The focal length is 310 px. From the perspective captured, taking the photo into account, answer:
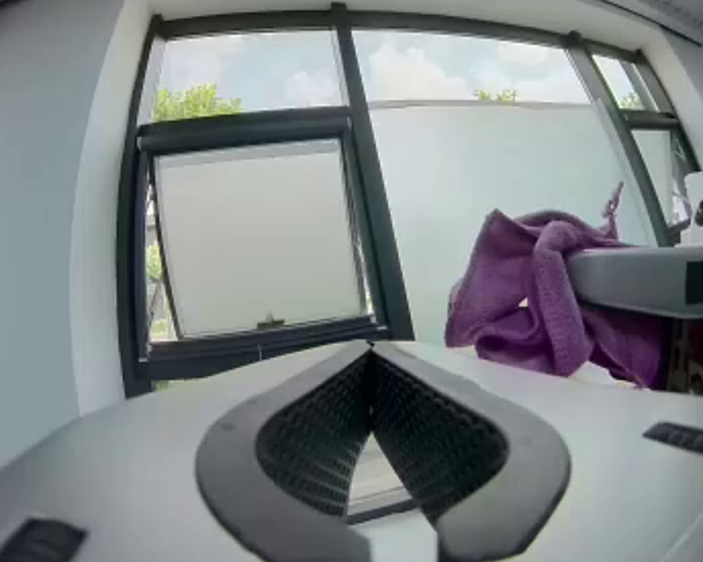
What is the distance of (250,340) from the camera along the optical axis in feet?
3.295

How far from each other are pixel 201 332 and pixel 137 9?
4.491 ft

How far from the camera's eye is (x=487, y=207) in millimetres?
1232

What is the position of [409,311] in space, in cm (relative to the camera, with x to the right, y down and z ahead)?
(21.4, 11.8, 116.1)

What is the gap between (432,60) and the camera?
4.046ft

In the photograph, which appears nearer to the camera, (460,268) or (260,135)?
(260,135)

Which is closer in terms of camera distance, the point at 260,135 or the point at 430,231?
the point at 260,135

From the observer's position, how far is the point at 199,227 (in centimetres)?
115.0

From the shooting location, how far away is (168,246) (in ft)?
3.748

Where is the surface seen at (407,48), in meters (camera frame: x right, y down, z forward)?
(0.277, -1.132, 1.214)

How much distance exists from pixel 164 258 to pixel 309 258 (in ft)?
1.913

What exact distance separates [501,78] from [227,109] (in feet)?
4.629

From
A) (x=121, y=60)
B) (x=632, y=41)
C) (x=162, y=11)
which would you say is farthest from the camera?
(x=632, y=41)

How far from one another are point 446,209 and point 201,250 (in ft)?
3.279

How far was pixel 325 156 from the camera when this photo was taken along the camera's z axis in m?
1.174

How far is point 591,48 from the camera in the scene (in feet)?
4.524

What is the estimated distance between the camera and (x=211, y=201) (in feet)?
3.739

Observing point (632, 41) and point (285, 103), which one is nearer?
point (285, 103)

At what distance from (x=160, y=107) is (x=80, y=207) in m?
0.640

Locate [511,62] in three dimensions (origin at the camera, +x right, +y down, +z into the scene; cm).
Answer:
(92.8, -119.4, 132.1)

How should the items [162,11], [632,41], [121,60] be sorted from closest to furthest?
[121,60], [162,11], [632,41]

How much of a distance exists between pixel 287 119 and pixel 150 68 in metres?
0.675

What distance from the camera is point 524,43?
1341mm
